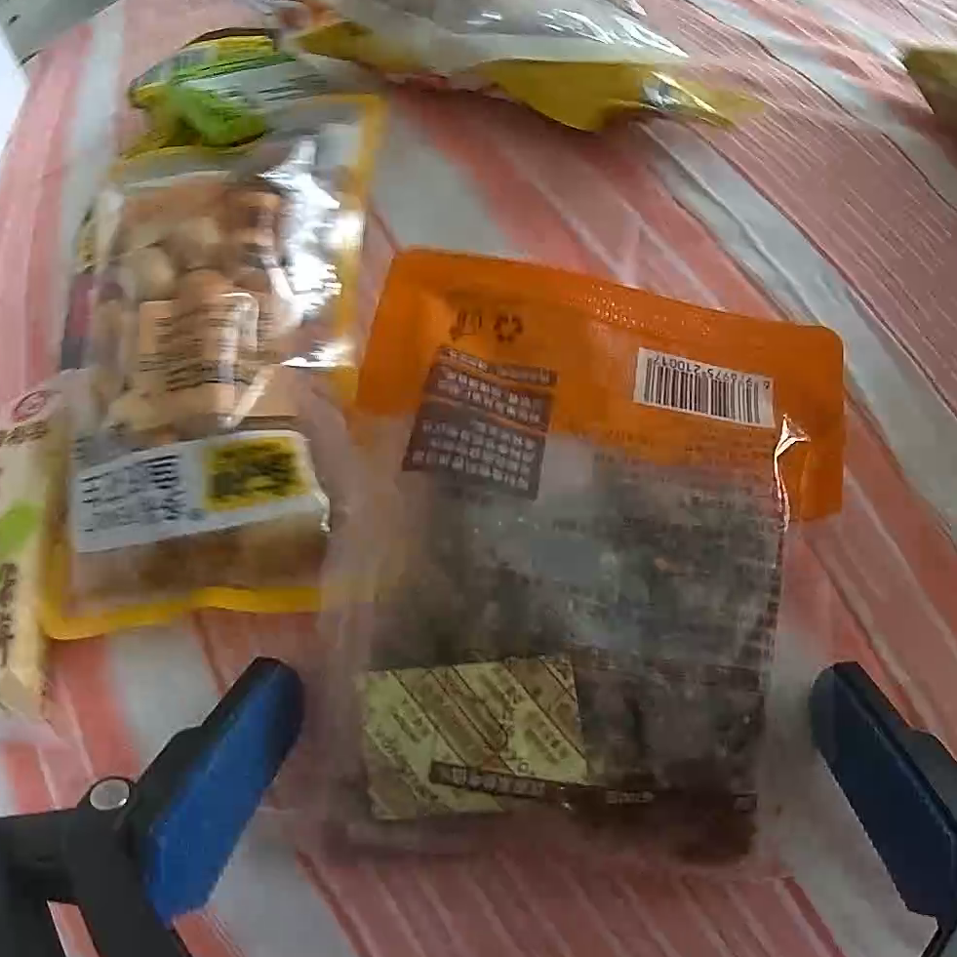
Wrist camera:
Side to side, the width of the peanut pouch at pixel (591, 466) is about 8.8 cm.
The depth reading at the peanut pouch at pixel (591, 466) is 11.8 cm.
